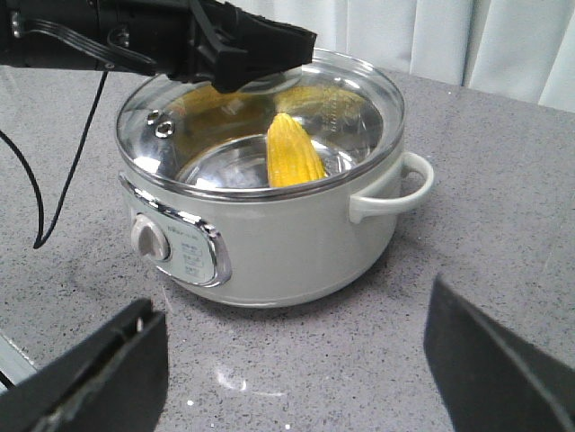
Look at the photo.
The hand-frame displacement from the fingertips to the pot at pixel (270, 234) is 1.4cm left, 5.5cm down and 18.0cm forward.
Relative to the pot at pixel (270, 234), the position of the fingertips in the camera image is lower.
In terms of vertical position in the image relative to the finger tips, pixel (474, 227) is further up.
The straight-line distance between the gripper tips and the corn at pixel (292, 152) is 29.3cm.
